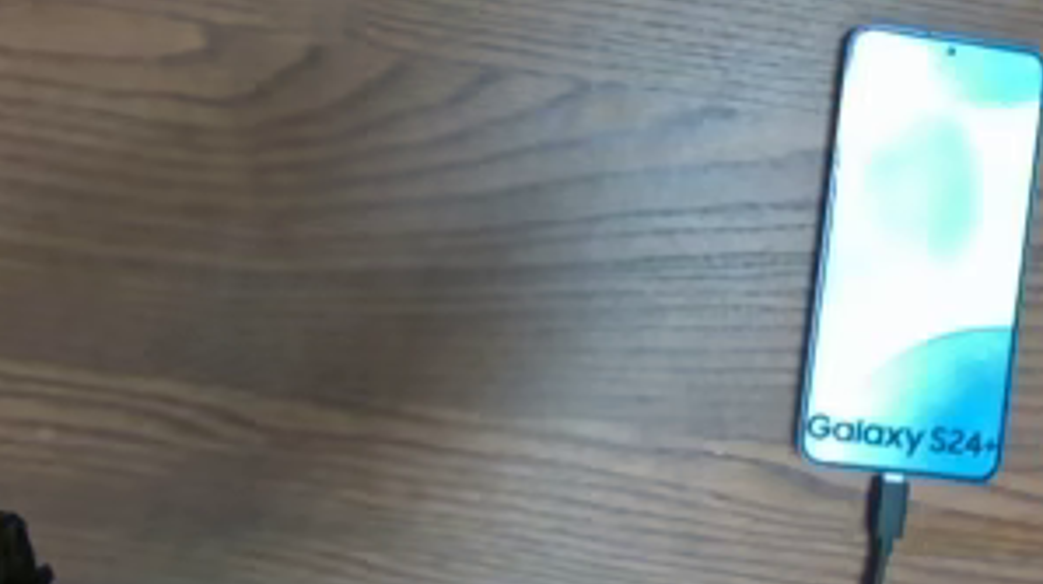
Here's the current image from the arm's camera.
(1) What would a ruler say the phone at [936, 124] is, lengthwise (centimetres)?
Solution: about 16 cm
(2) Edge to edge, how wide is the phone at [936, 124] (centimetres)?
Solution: about 7 cm
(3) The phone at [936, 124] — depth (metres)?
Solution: about 0.41 m
